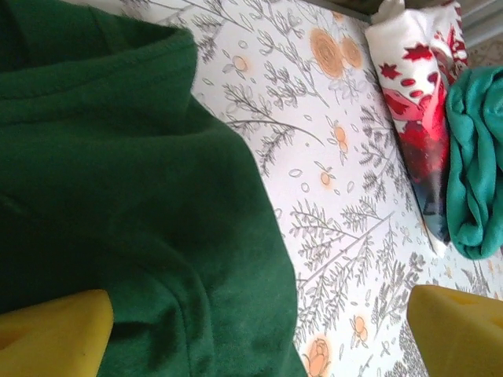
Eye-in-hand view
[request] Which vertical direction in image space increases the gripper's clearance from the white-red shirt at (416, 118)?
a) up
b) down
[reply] b
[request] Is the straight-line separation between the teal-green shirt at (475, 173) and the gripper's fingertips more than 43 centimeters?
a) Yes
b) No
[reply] b
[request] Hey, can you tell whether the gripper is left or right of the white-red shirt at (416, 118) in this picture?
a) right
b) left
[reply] b
